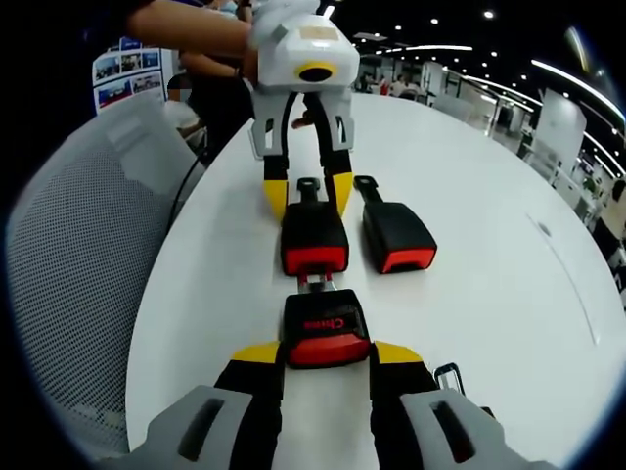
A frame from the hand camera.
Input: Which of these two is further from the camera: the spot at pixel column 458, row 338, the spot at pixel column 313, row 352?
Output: The spot at pixel column 458, row 338
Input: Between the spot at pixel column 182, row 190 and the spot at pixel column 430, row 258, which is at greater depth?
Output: The spot at pixel column 182, row 190
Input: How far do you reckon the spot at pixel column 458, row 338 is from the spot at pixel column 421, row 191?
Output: Roughly 0.207 m
